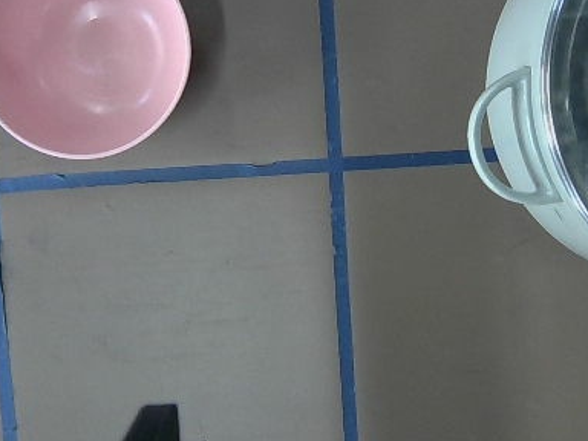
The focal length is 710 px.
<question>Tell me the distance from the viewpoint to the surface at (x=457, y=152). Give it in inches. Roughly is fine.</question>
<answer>Its depth is about 19 inches.</answer>
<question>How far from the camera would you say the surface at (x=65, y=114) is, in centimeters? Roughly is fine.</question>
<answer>About 48 centimeters.</answer>
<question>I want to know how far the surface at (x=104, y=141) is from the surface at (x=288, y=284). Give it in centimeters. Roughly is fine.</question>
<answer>That's roughly 16 centimeters.</answer>
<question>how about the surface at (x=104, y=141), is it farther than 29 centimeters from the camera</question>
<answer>Yes</answer>
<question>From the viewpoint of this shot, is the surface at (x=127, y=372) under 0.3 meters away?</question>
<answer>No</answer>
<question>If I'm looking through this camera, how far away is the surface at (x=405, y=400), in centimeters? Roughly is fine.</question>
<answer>It's about 51 centimeters away.</answer>
